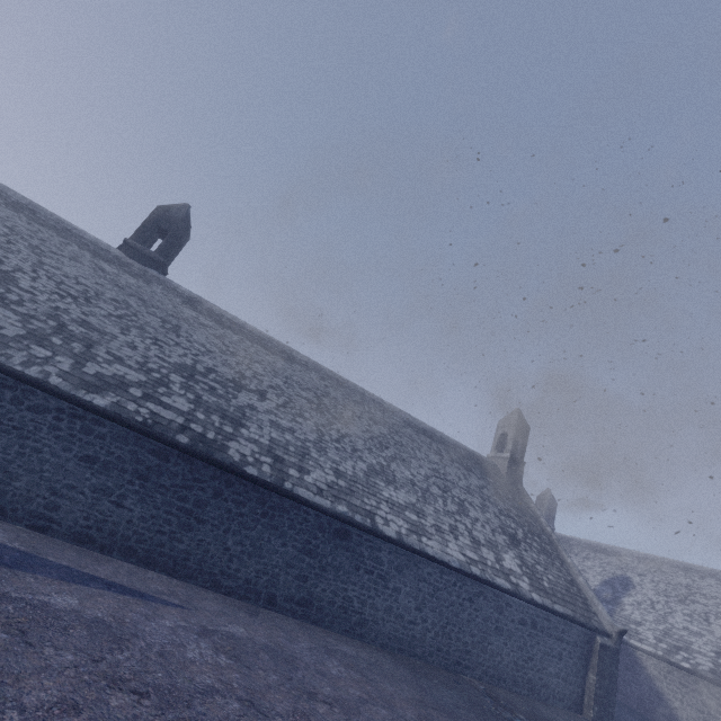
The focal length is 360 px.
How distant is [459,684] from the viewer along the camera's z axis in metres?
10.5

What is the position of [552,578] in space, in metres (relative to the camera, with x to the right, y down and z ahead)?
(8.06, 9.15, 15.12)

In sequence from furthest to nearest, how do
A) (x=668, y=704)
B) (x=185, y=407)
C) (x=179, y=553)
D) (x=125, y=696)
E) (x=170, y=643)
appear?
(x=668, y=704) > (x=185, y=407) > (x=179, y=553) > (x=170, y=643) > (x=125, y=696)

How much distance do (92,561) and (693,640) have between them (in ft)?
93.7

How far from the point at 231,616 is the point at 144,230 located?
16136mm

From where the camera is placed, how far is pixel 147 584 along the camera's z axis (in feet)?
26.0

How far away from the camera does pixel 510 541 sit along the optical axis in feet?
51.0

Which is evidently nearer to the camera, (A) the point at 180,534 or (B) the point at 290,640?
(B) the point at 290,640

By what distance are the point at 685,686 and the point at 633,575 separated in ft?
27.7

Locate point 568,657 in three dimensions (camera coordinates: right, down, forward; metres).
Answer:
(7.73, 11.04, 13.41)

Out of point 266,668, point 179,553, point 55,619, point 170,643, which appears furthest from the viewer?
point 179,553

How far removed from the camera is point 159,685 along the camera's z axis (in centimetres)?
486

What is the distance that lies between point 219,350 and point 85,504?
7.06m

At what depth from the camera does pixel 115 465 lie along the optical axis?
8938 millimetres

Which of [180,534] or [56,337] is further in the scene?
[56,337]

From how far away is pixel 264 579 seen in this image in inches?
384

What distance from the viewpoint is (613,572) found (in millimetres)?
26500

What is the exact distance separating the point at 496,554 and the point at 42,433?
15.1 metres

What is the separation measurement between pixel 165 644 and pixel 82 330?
9.03 meters

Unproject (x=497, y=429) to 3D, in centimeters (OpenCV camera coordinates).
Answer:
(901, 456, 2373)

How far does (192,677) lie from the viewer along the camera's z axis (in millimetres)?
5344

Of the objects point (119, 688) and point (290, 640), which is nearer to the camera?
point (119, 688)

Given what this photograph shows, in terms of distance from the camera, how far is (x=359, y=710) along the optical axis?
21.4 feet
